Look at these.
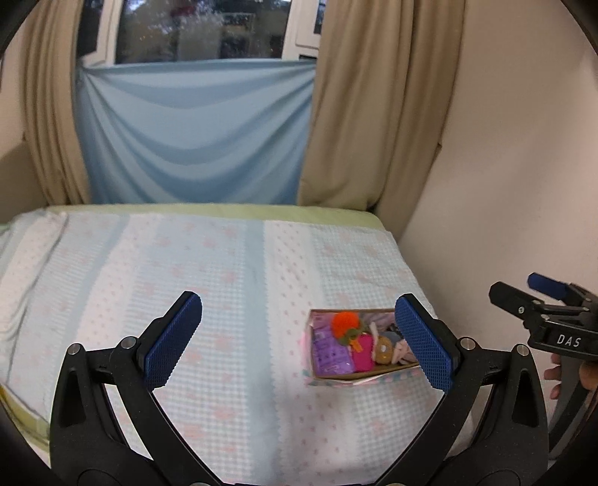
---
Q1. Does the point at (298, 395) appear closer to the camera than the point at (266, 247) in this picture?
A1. yes

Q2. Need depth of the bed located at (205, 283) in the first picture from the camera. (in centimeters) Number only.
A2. 66.1

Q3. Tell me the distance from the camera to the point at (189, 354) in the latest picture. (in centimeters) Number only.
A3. 47.7

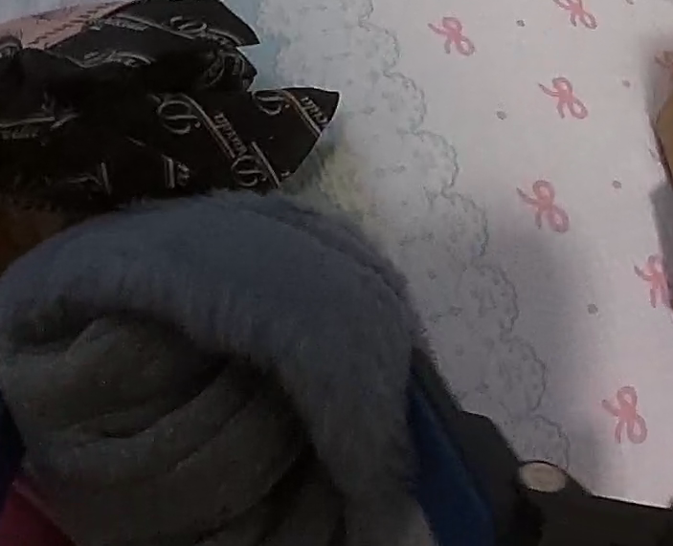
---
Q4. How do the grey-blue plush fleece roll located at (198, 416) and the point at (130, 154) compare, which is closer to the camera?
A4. grey-blue plush fleece roll located at (198, 416)

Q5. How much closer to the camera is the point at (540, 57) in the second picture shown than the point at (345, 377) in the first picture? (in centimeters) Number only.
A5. 26.4

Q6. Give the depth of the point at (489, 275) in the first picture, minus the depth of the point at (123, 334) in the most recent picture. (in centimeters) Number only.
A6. 47.9

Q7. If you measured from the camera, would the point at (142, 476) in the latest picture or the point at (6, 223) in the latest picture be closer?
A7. point at (142, 476) in the latest picture

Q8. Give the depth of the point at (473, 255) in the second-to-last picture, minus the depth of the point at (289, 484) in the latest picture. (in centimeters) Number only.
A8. 53.9

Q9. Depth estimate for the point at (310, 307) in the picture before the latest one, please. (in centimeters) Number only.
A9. 66.8

